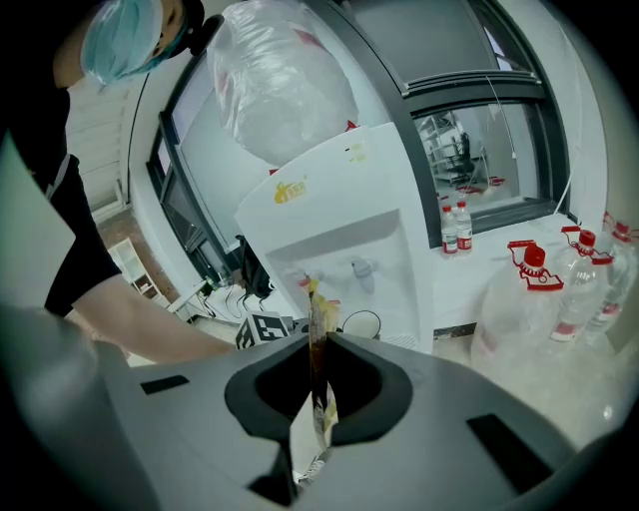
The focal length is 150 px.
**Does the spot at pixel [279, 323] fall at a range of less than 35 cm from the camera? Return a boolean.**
True

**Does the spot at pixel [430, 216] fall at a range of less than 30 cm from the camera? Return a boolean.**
False

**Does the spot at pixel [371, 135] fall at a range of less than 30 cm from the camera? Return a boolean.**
True

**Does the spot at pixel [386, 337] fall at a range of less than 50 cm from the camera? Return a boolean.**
True

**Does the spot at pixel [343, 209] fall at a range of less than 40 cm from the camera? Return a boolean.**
True

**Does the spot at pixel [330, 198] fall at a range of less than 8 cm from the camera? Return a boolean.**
False

